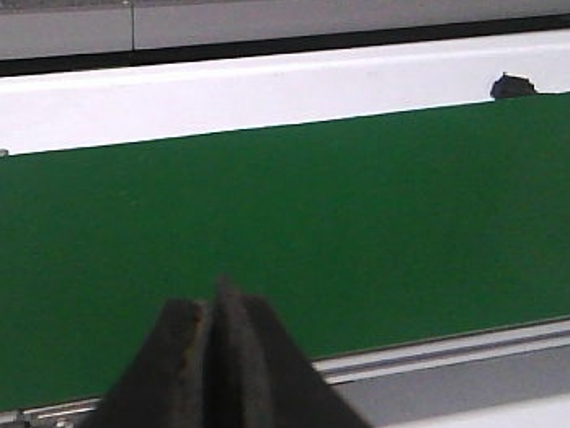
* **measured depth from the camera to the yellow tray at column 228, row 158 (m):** no yellow tray visible
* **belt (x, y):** column 258, row 234
